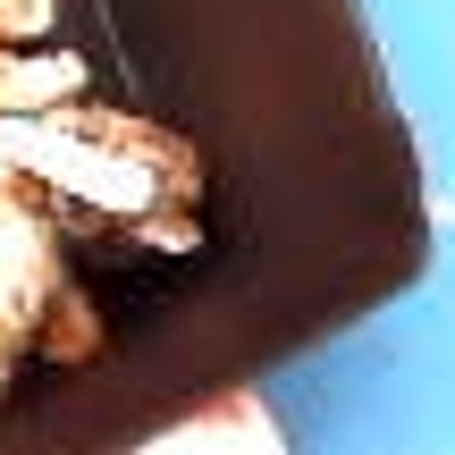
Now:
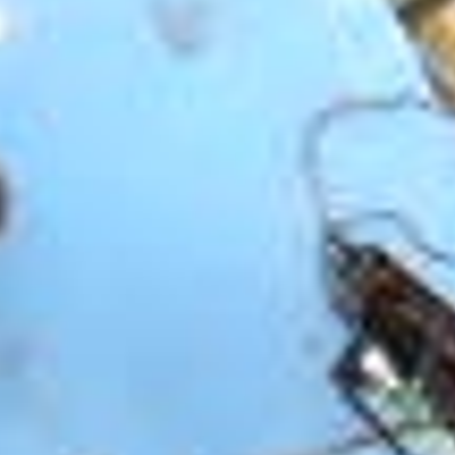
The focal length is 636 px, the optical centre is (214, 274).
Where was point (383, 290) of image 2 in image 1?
out of view
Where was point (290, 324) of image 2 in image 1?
out of view
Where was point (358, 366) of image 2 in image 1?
out of view
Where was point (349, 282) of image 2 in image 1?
out of view
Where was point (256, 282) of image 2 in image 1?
out of view
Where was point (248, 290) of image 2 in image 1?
out of view
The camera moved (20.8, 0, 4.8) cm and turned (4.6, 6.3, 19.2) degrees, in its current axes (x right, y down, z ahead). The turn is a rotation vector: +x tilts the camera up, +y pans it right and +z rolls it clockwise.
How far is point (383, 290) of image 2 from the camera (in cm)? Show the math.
In image 1: out of view, so can't triangulate
Depth ≈ 46.9 cm
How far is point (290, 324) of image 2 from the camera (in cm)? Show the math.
In image 1: out of view, so can't triangulate
Depth ≈ 47.7 cm
